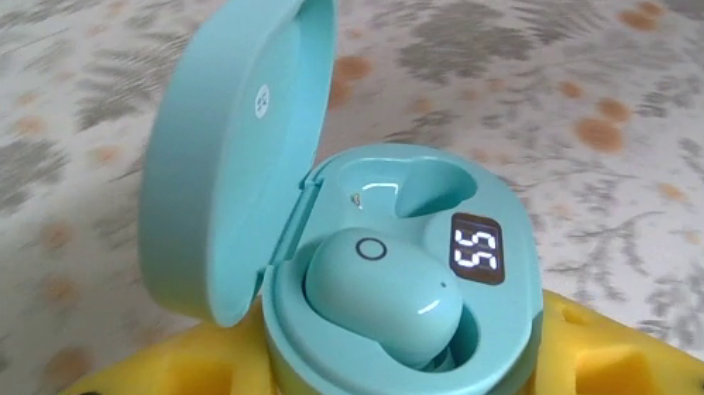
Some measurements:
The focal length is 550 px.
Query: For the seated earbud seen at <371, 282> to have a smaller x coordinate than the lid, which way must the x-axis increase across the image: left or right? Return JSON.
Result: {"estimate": "left"}
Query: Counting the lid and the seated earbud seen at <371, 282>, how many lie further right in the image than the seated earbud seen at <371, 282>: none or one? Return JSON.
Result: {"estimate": "none"}
